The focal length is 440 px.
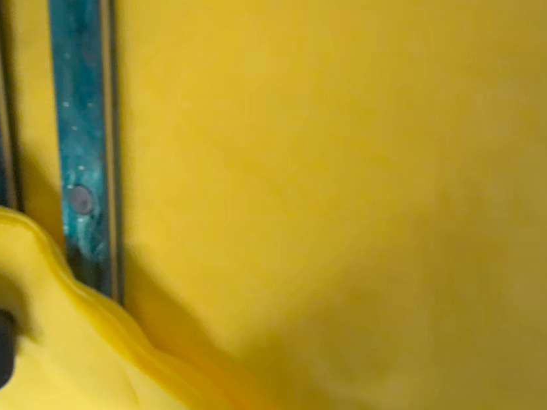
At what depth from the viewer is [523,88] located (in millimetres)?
74

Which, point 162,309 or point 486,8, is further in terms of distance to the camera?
point 162,309

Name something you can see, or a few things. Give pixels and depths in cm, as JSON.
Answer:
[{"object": "paper napkin", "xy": [391, 162], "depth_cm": 8.2}]

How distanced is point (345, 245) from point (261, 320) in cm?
2.5

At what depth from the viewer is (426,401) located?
0.304ft

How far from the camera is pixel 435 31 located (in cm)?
7.4

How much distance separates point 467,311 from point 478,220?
0.02 meters

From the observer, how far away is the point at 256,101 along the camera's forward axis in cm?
8.4

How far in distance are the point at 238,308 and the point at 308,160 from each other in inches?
1.37

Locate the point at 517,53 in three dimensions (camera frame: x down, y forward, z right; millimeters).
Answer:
(-21, 73, 35)

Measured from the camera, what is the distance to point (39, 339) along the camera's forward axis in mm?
103

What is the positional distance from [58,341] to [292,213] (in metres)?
0.06

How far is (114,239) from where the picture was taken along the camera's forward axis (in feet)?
0.32

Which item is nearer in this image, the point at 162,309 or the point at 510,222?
the point at 510,222

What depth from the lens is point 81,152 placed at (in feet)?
0.29

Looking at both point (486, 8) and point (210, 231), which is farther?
point (210, 231)

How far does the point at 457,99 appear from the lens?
7.7 centimetres

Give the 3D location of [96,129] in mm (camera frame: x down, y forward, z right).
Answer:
(-15, 87, -37)
